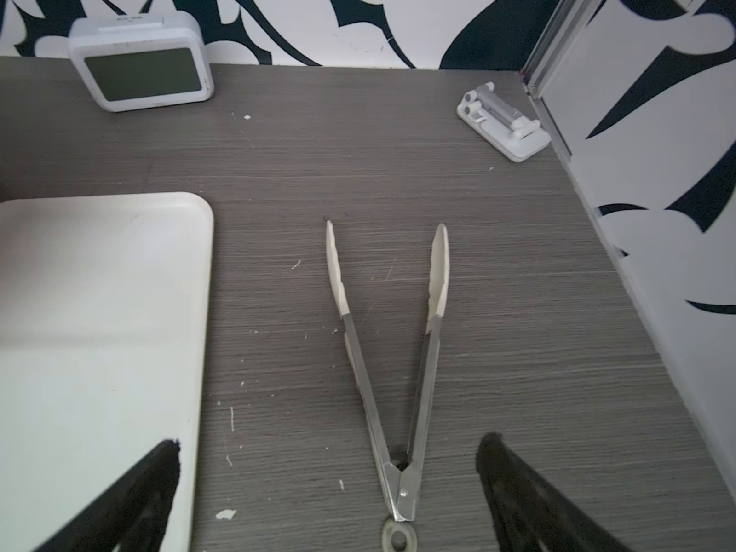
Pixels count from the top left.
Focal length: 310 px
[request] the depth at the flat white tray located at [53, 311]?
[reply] about 23.2 centimetres
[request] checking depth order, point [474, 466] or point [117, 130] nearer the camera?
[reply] point [474, 466]
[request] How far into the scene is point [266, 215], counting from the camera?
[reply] about 31.5 centimetres
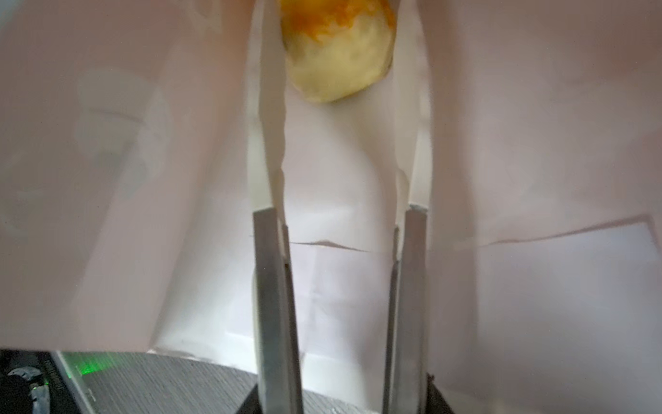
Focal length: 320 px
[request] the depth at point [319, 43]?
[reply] about 14.3 centimetres
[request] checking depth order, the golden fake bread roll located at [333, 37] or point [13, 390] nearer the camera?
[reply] the golden fake bread roll located at [333, 37]
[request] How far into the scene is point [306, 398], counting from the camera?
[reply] about 19.2 centimetres
